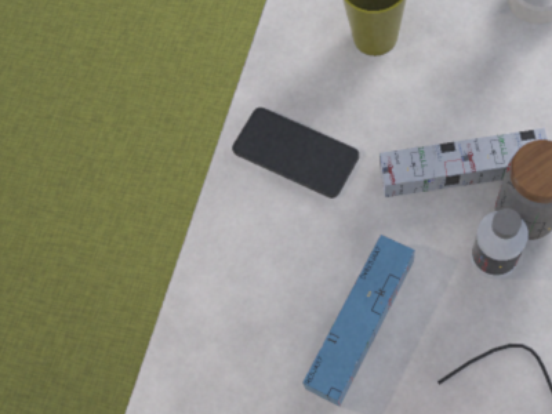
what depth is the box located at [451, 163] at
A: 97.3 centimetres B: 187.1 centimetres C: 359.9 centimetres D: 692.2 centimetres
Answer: A
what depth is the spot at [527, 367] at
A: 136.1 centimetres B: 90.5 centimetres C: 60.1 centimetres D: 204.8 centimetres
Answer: B
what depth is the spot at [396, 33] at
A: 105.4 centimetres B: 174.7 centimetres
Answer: A
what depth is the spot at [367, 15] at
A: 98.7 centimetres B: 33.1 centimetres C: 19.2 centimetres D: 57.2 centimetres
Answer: A
